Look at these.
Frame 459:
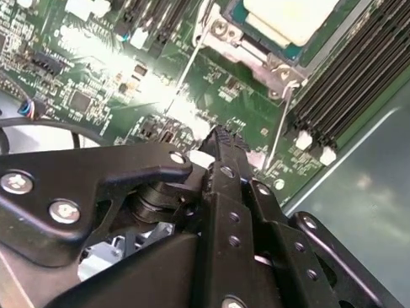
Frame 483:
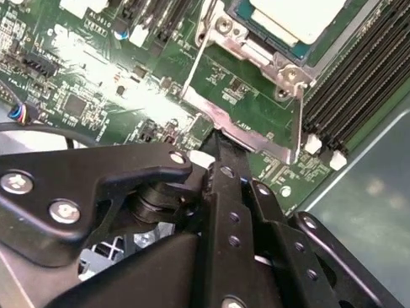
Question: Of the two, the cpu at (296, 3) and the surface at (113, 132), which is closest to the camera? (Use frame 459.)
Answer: The cpu at (296, 3) is in front.

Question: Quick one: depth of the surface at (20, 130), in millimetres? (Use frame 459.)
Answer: It's 239 mm away.

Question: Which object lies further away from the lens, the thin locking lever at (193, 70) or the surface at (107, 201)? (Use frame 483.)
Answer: the thin locking lever at (193, 70)

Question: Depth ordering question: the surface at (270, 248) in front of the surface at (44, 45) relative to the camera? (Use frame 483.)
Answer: yes

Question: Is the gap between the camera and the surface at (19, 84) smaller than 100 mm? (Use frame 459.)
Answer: no

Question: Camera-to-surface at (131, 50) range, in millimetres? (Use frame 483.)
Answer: Around 187 mm.

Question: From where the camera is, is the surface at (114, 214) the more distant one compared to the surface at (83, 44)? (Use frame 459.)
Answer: no

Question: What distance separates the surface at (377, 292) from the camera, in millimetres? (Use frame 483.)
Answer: Around 95 mm.

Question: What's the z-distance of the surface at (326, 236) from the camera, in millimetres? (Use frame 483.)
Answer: Roughly 114 mm from the viewpoint.

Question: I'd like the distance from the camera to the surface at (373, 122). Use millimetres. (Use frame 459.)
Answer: Roughly 216 mm from the viewpoint.

